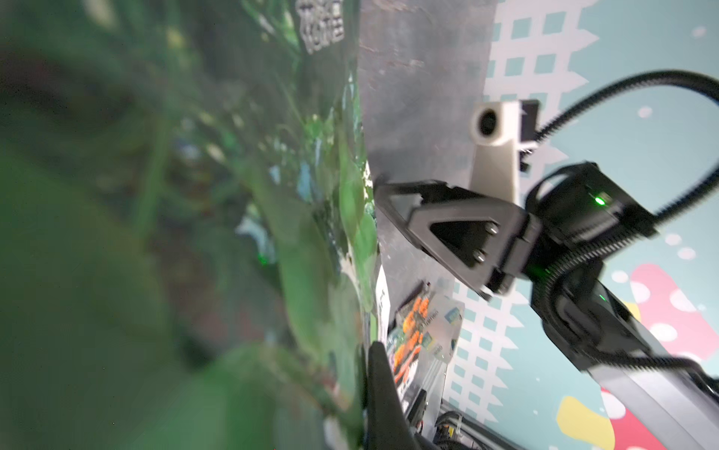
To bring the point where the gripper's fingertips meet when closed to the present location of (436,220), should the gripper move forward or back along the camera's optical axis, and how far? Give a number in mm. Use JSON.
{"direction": "forward", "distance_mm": 80}

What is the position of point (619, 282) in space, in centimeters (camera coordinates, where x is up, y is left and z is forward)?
(-11.3, -48.2, 47.1)

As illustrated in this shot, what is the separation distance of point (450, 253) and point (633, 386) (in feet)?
0.710

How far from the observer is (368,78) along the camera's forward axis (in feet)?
0.603

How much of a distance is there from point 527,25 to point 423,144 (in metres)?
0.391

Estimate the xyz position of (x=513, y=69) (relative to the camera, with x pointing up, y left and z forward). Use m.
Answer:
(0.274, -0.295, 0.493)

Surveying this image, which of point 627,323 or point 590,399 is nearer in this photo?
point 627,323

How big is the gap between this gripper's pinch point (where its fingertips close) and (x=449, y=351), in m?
0.401

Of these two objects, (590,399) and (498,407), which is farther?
(498,407)

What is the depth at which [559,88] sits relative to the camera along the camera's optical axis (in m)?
0.459

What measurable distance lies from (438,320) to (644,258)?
383mm

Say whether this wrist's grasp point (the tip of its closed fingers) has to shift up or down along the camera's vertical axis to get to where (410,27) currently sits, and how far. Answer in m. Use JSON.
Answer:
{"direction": "up", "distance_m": 0.205}

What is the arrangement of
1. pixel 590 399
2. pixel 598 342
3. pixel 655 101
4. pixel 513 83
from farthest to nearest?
pixel 590 399 > pixel 513 83 > pixel 655 101 > pixel 598 342

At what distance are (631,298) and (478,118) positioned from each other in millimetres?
519

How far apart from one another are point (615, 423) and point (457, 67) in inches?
29.45

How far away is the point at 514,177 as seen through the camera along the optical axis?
0.672ft

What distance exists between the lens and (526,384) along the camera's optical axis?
61.8 cm

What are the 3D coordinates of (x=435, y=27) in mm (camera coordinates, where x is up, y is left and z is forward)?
(183, -74, 257)

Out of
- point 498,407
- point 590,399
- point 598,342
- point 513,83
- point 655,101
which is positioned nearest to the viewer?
point 598,342

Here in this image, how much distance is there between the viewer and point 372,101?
0.193 m

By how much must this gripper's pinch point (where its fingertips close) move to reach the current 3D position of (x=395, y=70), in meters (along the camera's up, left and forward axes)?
(0.167, -0.027, 0.116)

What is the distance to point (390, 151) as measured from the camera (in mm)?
230

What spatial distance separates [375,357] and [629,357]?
27.8 cm

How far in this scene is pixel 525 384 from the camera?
2.032 ft

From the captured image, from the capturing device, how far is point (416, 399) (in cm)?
50.3

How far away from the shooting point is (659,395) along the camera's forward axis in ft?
0.731

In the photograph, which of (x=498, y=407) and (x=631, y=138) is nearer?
(x=631, y=138)
